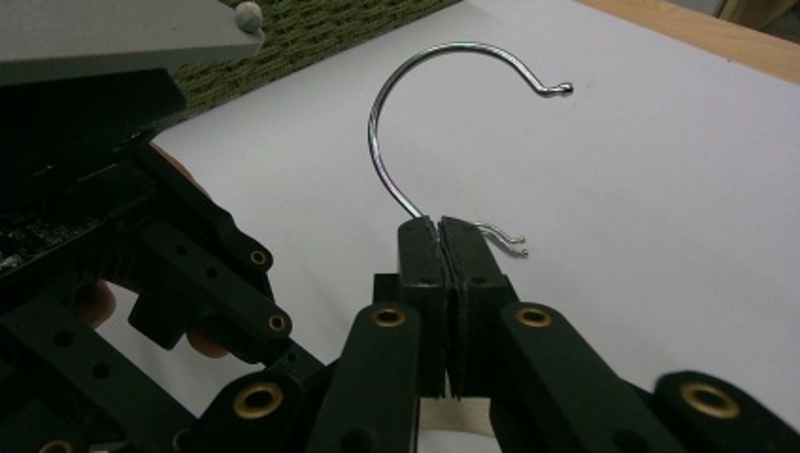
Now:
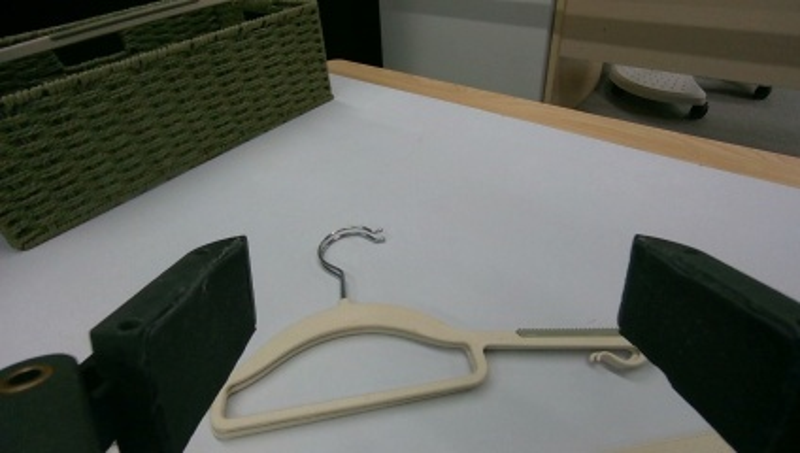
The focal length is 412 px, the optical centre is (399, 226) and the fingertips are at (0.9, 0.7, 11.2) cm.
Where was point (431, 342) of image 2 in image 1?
out of view
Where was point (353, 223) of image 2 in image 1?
[485, 218]
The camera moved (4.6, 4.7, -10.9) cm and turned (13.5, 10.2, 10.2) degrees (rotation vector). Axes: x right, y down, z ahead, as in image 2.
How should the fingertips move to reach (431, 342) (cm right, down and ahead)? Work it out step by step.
Same point in image 1: out of view, so can't triangulate
Depth by eye ≈ 25.2 cm
Right of the camera = (x - centre x) × depth / focal length = (431 - 399) × 25.2 / 412 = 2.0 cm
Down from the camera = (y - centre y) × depth / focal length = (342 - 226) × 25.2 / 412 = 7.1 cm
Offset = (right, down, depth) - fingertips = (2.0, 7.1, 25.2) - (0.9, 0.7, 11.2) = (1.1, 6.4, 14.0) cm
Would the fingertips close on that exact spot? no
